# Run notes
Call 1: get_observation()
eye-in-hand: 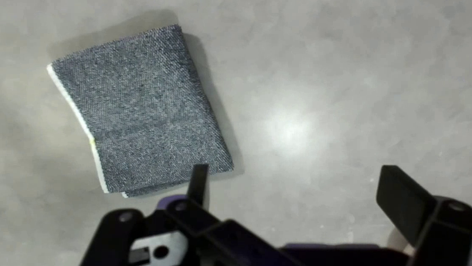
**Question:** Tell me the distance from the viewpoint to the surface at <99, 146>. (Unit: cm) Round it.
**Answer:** 50 cm

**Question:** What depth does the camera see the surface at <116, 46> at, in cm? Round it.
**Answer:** 44 cm

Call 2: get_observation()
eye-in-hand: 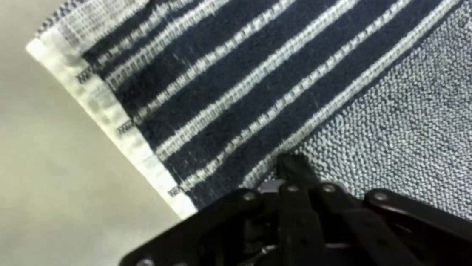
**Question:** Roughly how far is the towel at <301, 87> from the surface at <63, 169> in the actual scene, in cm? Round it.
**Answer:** 13 cm

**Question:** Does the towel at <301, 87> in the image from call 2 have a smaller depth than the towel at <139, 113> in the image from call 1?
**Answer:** Yes

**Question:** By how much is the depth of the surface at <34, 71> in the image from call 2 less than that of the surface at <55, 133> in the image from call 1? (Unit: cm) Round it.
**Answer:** 39 cm

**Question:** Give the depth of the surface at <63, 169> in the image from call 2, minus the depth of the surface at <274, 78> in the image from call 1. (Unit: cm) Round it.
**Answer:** -35 cm

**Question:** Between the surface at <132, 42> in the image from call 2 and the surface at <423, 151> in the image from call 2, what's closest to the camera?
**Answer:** The surface at <132, 42> in the image from call 2

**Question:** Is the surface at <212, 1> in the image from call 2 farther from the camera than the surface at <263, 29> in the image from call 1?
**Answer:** No

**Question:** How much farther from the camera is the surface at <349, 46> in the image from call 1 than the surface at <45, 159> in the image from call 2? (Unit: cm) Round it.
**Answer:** 33 cm

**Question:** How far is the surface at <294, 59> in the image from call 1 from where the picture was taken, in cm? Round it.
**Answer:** 49 cm

